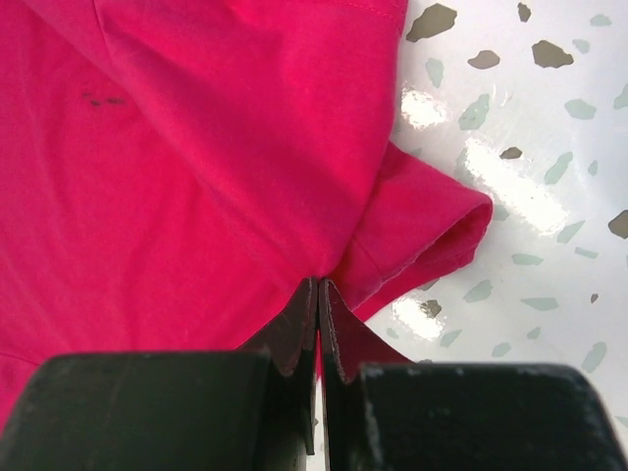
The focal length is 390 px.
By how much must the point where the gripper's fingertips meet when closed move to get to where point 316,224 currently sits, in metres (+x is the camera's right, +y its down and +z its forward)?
(-0.001, -0.025, 0.014)

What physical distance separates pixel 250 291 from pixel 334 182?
107 mm

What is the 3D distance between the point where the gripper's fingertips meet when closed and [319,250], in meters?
0.018

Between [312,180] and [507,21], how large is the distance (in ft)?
0.401

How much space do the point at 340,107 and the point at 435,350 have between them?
150mm

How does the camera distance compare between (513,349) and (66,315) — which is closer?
(513,349)

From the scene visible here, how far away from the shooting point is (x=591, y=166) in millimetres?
188

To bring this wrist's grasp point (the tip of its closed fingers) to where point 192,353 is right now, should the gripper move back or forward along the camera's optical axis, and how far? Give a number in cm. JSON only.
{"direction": "back", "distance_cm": 11.5}

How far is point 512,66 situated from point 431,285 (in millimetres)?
121

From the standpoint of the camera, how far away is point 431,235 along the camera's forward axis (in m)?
0.172

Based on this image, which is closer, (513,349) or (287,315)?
(287,315)

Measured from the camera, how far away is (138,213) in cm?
26.1

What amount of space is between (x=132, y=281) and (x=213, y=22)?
0.181 meters

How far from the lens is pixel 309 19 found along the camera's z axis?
7.61 inches

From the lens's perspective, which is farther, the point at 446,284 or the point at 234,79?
the point at 446,284

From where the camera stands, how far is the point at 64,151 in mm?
266

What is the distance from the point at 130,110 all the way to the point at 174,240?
88mm

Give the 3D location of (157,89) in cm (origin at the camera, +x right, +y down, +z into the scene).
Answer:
(-7.8, -7.2, 18.3)

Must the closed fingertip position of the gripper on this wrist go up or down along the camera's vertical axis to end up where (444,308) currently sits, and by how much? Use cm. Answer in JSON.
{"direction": "down", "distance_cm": 2.1}

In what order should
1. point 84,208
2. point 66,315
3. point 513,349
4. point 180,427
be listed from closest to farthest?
point 180,427, point 513,349, point 84,208, point 66,315

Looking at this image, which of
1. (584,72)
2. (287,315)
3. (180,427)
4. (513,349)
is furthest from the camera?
(513,349)

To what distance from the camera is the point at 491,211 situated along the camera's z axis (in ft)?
0.602

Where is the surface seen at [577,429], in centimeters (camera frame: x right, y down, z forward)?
(2.0, 1.5, 3.0)

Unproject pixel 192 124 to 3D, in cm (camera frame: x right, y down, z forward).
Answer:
(-5.9, -5.4, 17.6)

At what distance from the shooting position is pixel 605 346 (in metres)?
0.205

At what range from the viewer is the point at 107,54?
0.662ft

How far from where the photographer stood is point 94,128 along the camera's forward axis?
0.839ft
